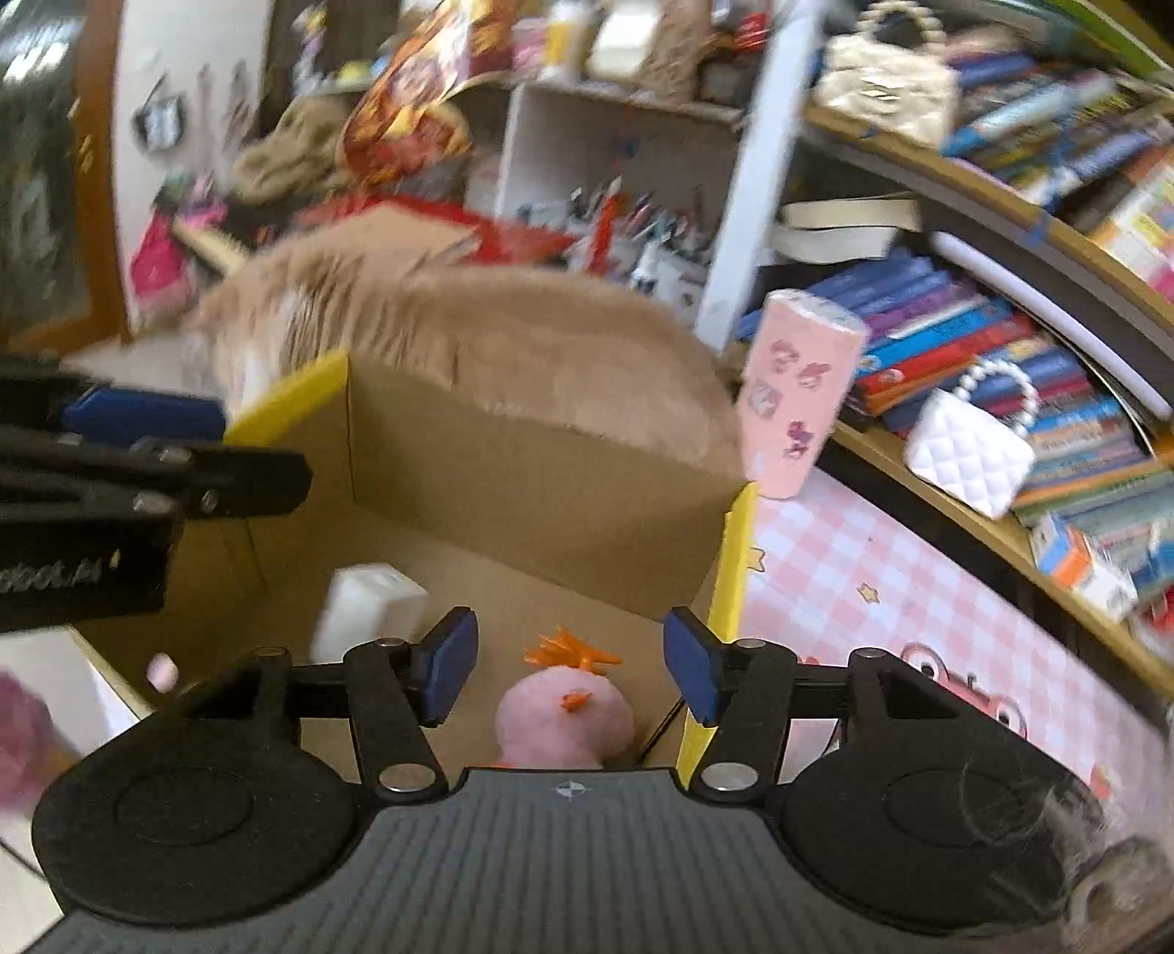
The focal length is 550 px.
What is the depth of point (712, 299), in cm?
51.8
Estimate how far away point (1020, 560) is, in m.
0.388
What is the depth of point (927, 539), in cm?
46.5
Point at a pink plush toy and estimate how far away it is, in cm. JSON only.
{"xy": [564, 717], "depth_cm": 21.1}
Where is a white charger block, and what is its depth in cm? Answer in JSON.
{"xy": [373, 601], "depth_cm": 22.9}
